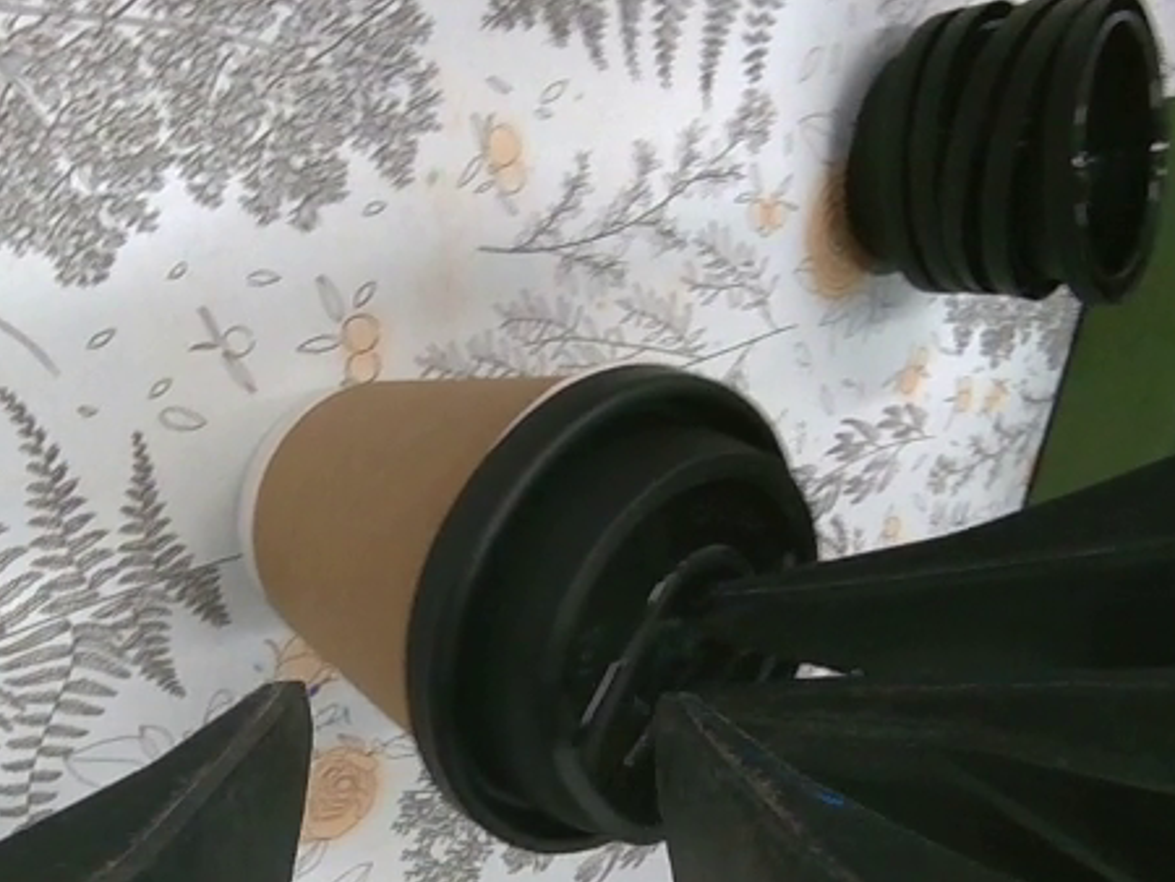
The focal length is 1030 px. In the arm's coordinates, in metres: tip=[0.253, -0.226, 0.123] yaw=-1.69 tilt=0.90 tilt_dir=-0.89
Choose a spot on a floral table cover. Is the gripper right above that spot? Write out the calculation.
Floral table cover: pixel (139, 199)
Where the gripper would land: (427, 688)
Offset right in the image ≈ -0.001 m
Offset up in the image ≈ 0.076 m
Image right, in the arm's axes = (cos(yaw), sin(yaw)) = (cos(-1.69), sin(-1.69)) = (-0.119, -0.993)
Image up, in the arm's axes = (-sin(yaw), cos(yaw)) = (0.993, -0.119)
Move = offset right × image right + offset up × image up = -0.001 × (-0.119, -0.993) + 0.076 × (0.993, -0.119) = (0.076, -0.008) m
New position = tip + move = (0.253, -0.226) + (0.076, -0.008) = (0.329, -0.234) m
Distance to move = √(0.076² + (-0.008)²) = 0.076 m
Lined up (within 0.02 m)? 0.076 ≥ 0.02, so no
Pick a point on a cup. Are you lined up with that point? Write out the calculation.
Cup: pixel (471, 541)
Where the gripper would land: (427, 688)
Offset right in the image ≈ 0.007 m
Offset up in the image ≈ 0.022 m
Image right, in the arm's axes = (cos(yaw), sin(yaw)) = (cos(-1.69), sin(-1.69)) = (-0.119, -0.993)
Image up, in the arm's axes = (-sin(yaw), cos(yaw)) = (0.993, -0.119)
Move = offset right × image right + offset up × image up = 0.007 × (-0.119, -0.993) + 0.022 × (0.993, -0.119) = (0.021, -0.010) m
New position = tip + move = (0.253, -0.226) + (0.021, -0.010) = (0.274, -0.236) m
Distance to move = √(0.021² + (-0.010)²) = 0.023 m
Lined up (within 0.02 m)? 0.023 ≥ 0.02, so no
